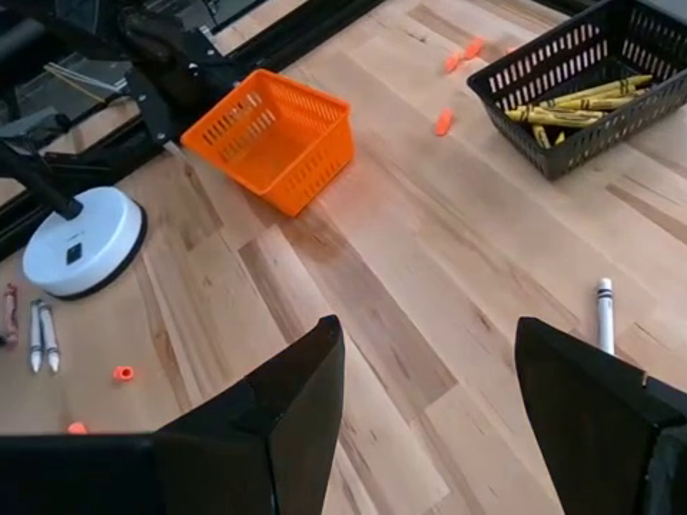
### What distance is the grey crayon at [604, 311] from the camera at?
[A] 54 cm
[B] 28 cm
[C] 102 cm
B

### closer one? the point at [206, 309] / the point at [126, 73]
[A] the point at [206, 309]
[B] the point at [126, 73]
A

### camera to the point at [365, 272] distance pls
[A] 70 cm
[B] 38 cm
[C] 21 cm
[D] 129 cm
B

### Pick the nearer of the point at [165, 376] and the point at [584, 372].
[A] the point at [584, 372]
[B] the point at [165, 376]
A

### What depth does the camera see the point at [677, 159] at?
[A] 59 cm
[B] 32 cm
B

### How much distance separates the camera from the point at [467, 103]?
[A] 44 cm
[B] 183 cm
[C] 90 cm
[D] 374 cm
A

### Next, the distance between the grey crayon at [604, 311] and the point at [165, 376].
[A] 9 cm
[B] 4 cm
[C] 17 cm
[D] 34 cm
D

